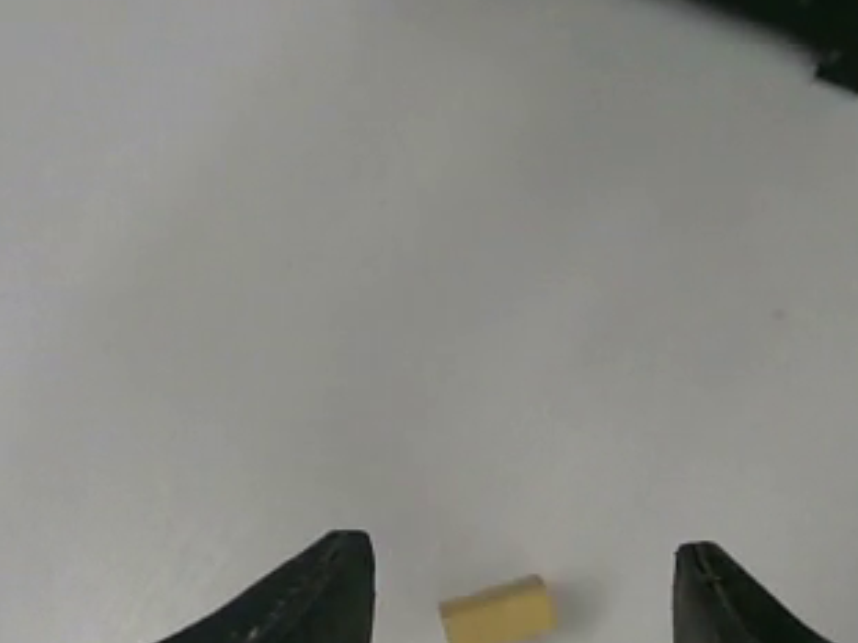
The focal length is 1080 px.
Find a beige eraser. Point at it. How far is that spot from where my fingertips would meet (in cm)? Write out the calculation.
Where the fingertips would meet: pixel (517, 559), depth ≈ 14.9 cm
Beige eraser: pixel (509, 614), depth ≈ 30.5 cm
Forward = object depth - fingertip depth = 30.5 - 14.9 = 15.6 cm
Right of the fingertips ≈ -0.8 cm
Down from the fingertips ≈ 3.3 cm
Distance = √(forward² + right² + down²) = √(15.6² + (-0.8)² + 3.3²) = 16.0 cm
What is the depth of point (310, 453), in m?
0.357
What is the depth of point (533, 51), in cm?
39.9
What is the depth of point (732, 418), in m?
0.366
